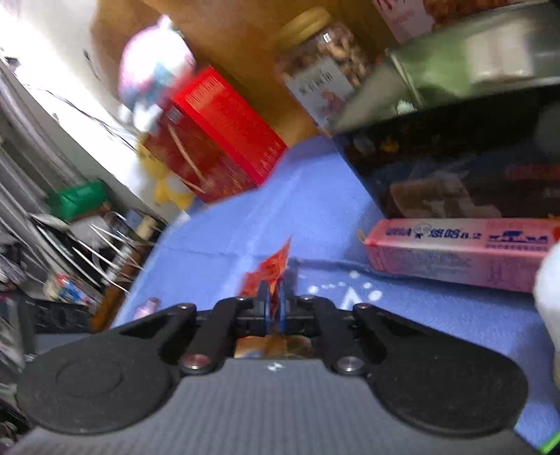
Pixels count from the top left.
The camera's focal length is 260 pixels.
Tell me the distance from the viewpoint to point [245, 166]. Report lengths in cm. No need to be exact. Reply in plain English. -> Point [245, 166] lies at roughly 38 centimeters from the camera.
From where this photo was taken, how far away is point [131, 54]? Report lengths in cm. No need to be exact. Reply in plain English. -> In camera coordinates, point [131, 54] has a depth of 29 centimeters.
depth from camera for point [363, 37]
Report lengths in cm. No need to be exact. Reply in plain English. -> From where the picture was taken, point [363, 37] is about 24 centimeters away.
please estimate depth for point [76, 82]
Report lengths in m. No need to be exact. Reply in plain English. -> In camera coordinates, point [76, 82] has a depth of 0.56 meters.
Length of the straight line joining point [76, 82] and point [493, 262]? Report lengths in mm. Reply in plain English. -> The straight-line distance between point [76, 82] and point [493, 262] is 999 millimeters.
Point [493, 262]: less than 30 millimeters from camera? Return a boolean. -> false
